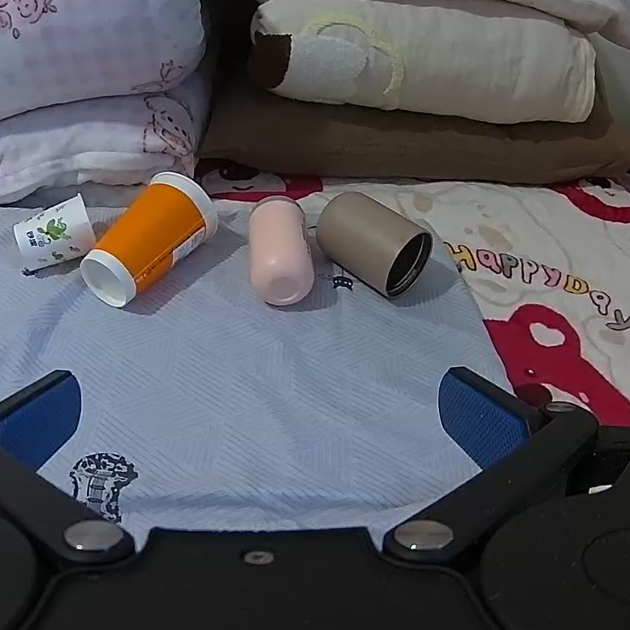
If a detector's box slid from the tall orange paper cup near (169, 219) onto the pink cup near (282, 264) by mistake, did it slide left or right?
Right.
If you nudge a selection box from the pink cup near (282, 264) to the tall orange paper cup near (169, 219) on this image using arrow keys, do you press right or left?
Left.
